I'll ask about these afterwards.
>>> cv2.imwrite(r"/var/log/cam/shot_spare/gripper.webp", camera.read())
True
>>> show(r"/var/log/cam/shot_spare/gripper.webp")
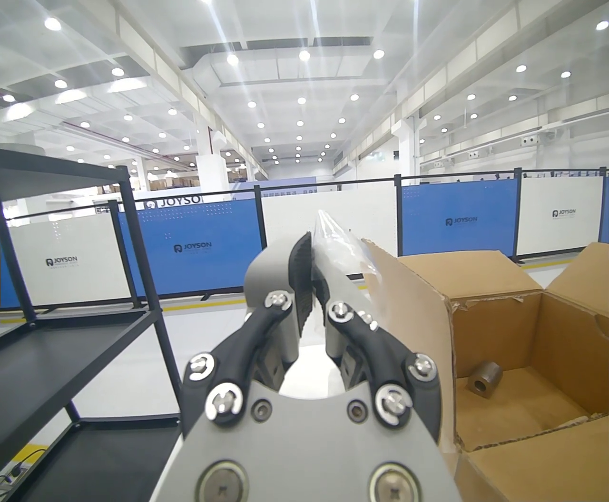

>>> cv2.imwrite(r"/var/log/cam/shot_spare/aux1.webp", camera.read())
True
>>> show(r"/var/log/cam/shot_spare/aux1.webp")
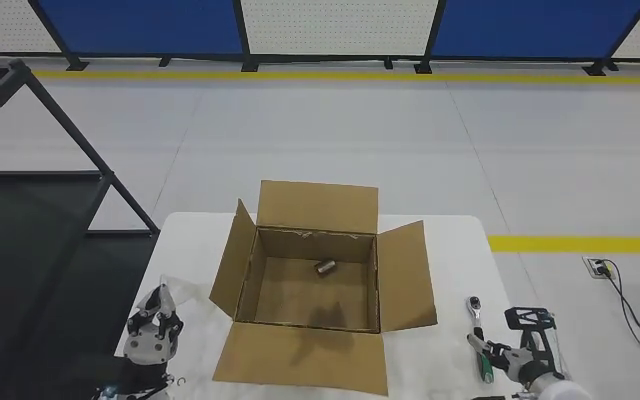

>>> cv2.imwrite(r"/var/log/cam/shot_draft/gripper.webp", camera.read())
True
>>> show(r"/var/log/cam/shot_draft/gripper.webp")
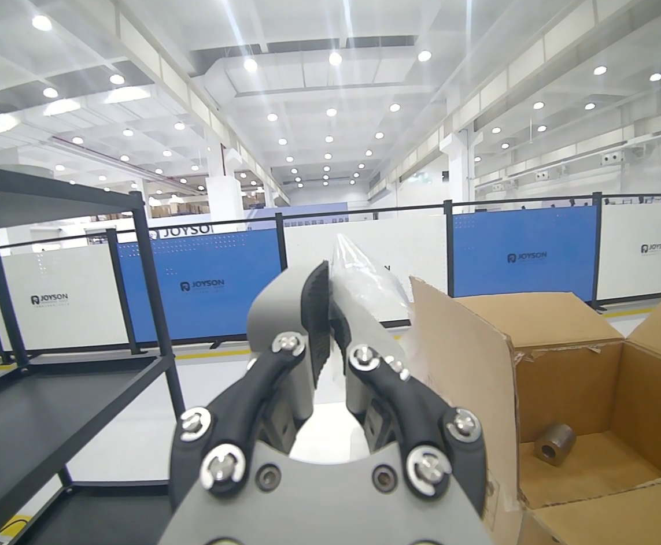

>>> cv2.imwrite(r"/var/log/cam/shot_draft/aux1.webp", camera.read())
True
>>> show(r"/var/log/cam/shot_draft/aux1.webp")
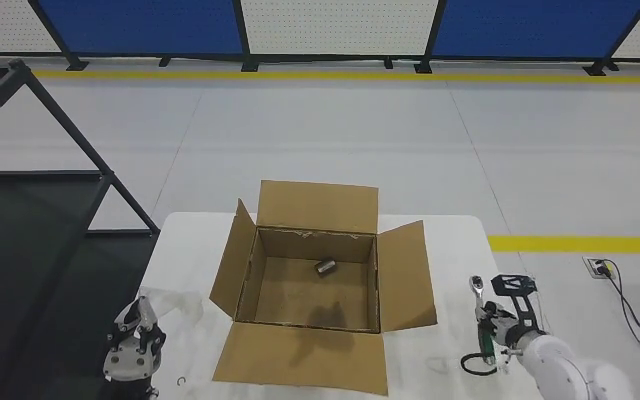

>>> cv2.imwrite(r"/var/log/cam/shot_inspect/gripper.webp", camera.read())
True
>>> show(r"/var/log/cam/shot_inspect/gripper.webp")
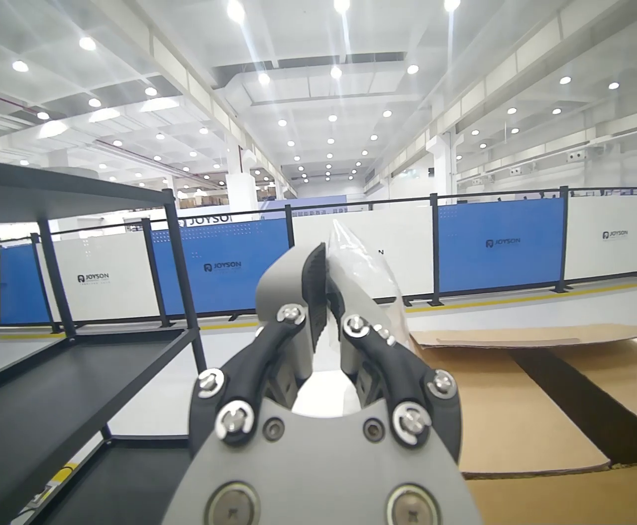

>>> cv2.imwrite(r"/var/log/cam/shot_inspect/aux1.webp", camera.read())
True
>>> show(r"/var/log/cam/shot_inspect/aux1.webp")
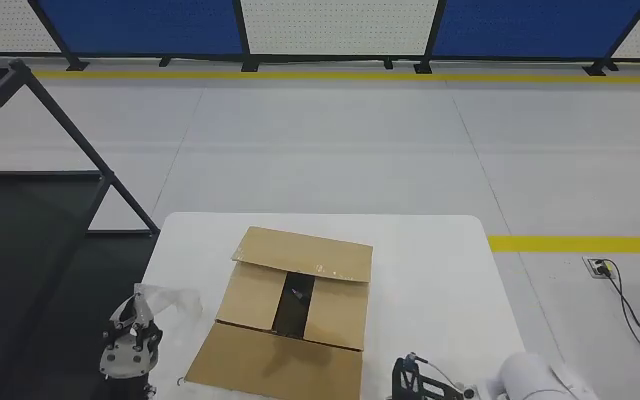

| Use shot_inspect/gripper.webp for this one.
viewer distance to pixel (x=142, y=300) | 2.47 metres |
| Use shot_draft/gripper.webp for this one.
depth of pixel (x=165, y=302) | 2.41 metres |
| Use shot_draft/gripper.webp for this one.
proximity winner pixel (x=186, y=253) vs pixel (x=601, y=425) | Pixel (x=601, y=425) |
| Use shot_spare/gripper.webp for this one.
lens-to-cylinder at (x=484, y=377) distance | 0.35 metres |
